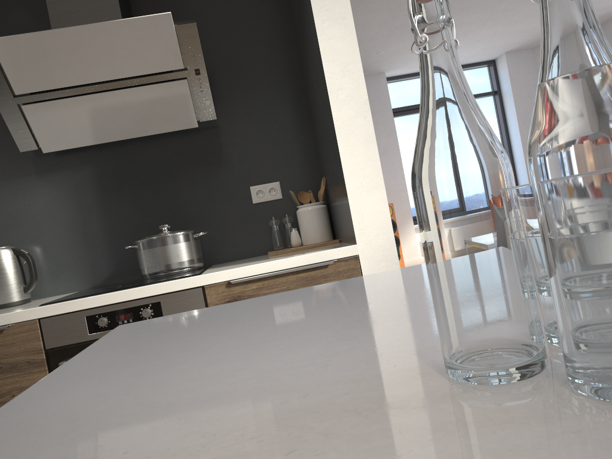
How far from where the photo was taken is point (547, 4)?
0.28 metres

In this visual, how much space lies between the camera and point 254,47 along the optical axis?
2598mm

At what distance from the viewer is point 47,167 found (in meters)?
2.50

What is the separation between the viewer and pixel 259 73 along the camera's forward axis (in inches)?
102

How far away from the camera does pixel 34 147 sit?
2406mm

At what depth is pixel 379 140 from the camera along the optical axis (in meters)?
8.11

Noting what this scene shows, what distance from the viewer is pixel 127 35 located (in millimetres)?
2181

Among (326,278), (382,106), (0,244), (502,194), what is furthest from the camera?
(382,106)

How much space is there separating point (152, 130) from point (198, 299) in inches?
36.5

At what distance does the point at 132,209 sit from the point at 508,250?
2.41 m

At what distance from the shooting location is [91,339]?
1.94 metres

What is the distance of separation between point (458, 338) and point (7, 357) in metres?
2.00

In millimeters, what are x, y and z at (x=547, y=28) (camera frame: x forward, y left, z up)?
(284, -129, 107)

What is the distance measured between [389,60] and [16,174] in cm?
600

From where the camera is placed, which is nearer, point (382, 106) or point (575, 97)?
point (575, 97)

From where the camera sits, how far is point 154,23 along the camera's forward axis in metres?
2.17

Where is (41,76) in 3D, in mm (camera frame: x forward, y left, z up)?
(2215, 1105, 641)

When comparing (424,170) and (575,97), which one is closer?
(575,97)

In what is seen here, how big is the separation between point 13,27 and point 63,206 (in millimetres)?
871

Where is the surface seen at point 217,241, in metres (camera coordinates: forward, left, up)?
(2.57, 0.43, -0.06)

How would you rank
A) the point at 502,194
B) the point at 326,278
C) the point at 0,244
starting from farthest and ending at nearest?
the point at 0,244, the point at 326,278, the point at 502,194

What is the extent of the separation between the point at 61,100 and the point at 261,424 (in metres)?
2.32
